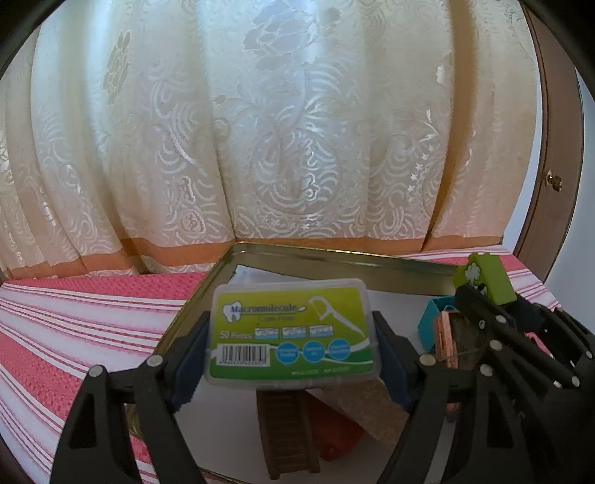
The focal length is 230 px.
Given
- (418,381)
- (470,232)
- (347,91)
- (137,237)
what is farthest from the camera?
(470,232)

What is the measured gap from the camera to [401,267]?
0.213 meters

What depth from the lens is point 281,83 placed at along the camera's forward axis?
6.45 inches

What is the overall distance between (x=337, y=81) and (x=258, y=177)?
0.126m

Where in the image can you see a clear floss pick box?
(293, 331)

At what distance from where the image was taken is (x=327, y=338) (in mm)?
92

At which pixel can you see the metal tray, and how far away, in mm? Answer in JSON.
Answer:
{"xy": [335, 256], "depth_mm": 223}

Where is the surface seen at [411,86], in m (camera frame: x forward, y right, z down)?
(0.172, 0.132, -0.184)

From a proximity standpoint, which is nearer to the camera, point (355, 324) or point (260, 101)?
point (355, 324)

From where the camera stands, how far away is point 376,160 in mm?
232

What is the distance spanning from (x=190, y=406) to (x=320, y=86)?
28.0 centimetres

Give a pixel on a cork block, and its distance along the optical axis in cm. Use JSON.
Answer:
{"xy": [368, 409], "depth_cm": 9.2}

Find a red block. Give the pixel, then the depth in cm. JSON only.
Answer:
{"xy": [335, 436], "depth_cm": 9.0}

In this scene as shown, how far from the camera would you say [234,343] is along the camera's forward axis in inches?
3.57

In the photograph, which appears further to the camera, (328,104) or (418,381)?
(328,104)

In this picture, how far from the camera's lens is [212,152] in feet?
0.642

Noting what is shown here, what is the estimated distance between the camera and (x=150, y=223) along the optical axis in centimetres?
22.9

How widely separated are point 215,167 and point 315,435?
0.755 feet

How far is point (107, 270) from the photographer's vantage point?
24.2 centimetres

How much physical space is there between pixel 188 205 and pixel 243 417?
0.199 metres

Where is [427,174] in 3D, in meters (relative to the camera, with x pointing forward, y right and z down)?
(0.231, 0.167, -0.098)
